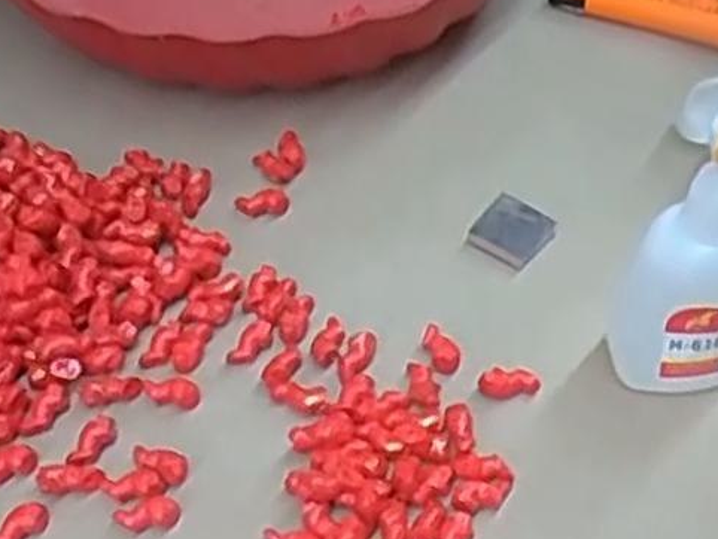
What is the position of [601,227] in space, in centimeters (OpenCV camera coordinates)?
(8.6, -1.5, 37.9)

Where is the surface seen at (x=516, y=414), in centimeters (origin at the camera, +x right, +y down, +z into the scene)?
(4.9, 4.5, 33.2)

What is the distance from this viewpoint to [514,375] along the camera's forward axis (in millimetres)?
336

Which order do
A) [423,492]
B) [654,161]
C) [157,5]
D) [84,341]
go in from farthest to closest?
[157,5], [654,161], [84,341], [423,492]

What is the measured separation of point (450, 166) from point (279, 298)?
0.09 m

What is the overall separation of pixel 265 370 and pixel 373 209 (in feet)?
0.29

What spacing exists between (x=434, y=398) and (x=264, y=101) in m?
0.15

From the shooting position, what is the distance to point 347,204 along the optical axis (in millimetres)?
400

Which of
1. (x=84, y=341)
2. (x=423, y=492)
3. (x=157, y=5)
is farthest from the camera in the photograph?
(x=157, y=5)

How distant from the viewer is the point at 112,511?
315mm

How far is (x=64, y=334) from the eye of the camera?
0.34 metres

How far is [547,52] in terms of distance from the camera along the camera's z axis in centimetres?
45.2

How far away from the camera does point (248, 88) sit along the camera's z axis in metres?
0.41

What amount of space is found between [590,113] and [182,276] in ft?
0.58

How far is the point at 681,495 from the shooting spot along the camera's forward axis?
319mm

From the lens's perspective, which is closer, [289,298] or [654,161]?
[289,298]

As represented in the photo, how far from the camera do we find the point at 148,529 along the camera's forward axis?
0.31 metres

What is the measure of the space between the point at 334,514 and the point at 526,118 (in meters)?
0.19

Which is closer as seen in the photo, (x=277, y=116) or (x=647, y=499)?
(x=647, y=499)

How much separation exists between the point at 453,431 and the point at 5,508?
5.30 inches

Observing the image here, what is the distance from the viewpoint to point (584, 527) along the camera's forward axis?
1.018 feet

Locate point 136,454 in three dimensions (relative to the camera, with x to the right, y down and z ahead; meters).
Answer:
(-0.067, 0.056, 0.323)

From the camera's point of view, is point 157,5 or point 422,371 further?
point 157,5
